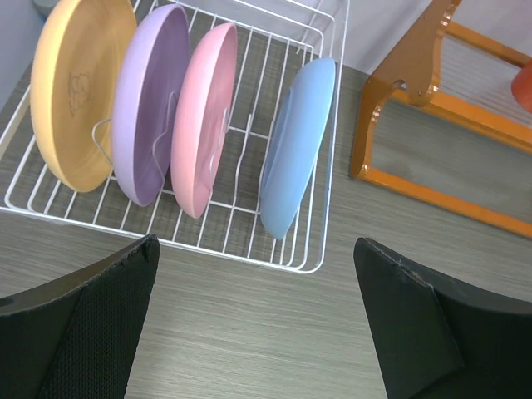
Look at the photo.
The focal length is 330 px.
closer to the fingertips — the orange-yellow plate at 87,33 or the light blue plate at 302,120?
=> The light blue plate
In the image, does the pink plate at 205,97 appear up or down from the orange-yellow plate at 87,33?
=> Down
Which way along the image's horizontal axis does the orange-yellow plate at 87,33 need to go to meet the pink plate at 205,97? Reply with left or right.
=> Right
